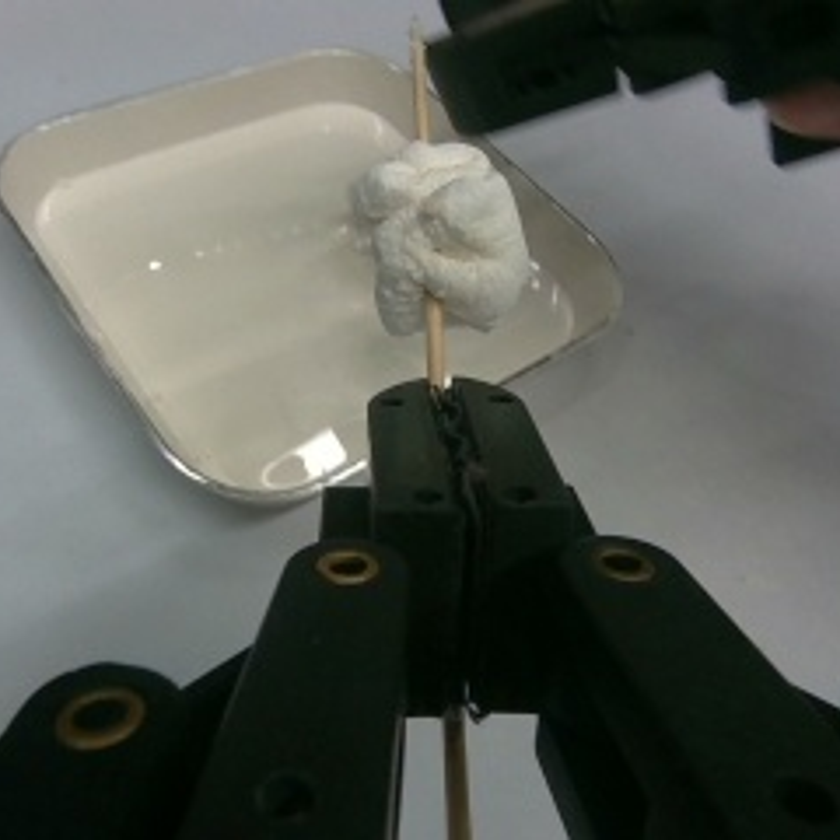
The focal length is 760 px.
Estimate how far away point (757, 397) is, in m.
0.240
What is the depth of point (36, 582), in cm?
17.5
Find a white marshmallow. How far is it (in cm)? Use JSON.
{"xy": [435, 204], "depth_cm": 13.6}
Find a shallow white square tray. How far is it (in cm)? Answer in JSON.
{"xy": [173, 190], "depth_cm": 24.9}
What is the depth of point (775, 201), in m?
0.300
